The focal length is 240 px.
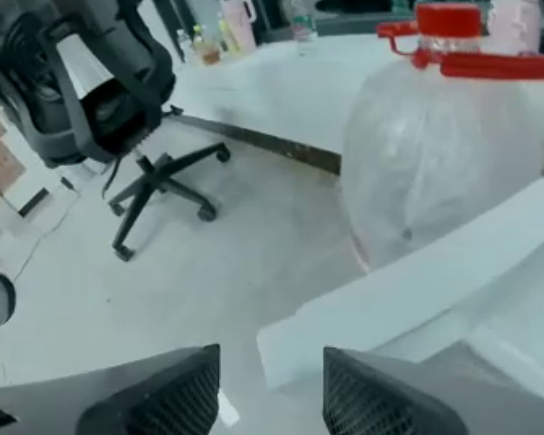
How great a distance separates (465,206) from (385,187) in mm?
74

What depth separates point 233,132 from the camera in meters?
1.241

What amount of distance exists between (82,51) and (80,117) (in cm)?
16.8

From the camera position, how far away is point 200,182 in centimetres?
107.8

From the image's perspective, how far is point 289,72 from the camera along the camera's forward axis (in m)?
0.684

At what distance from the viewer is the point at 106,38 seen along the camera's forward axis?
1.627ft

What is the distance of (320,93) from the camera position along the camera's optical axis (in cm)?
64.8

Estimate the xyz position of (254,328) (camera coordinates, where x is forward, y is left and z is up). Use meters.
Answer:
(0.545, 0.042, -0.263)

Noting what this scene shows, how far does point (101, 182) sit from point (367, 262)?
6.269 feet

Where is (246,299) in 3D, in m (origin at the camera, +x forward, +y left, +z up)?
(0.607, 0.067, -0.211)

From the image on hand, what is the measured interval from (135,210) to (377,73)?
0.915 m

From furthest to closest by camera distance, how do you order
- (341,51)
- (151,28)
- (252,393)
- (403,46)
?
1. (151,28)
2. (341,51)
3. (403,46)
4. (252,393)

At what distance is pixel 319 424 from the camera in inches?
14.29

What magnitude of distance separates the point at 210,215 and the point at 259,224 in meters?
0.192

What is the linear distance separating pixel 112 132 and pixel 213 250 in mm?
459

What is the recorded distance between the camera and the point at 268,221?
2.546ft

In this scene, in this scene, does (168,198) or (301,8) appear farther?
(168,198)

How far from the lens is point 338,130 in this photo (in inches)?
27.03

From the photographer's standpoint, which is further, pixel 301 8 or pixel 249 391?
pixel 301 8

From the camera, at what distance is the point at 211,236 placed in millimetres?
809

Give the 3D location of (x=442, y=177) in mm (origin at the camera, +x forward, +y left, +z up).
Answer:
(180, -141, 35)

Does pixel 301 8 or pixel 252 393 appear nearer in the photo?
pixel 252 393

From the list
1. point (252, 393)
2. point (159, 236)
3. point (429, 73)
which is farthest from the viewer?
point (159, 236)
